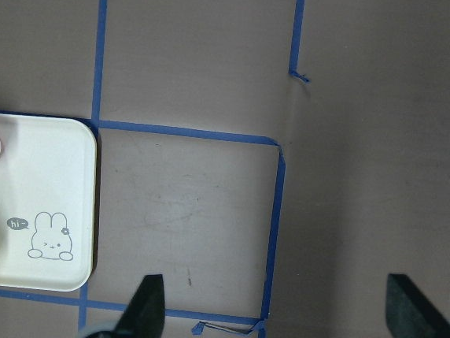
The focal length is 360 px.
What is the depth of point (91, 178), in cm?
46.4
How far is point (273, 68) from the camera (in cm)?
45.0
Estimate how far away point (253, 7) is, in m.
0.443
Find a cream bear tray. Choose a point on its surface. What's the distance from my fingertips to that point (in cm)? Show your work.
Where the fingertips would meet: pixel (278, 281), depth ≈ 16.0 cm
Cream bear tray: pixel (46, 162), depth ≈ 46.4 cm
Ahead = object depth - fingertip depth = 46.4 - 16.0 = 30.4 cm
Right of the fingertips ≈ -27.4 cm
Down from the fingertips ≈ -4.0 cm
Straight-line distance = sqrt(ahead^2 + right^2 + down^2) = sqrt(30.4^2 + (-27.4)^2 + (-4.0)^2) = 41.1 cm
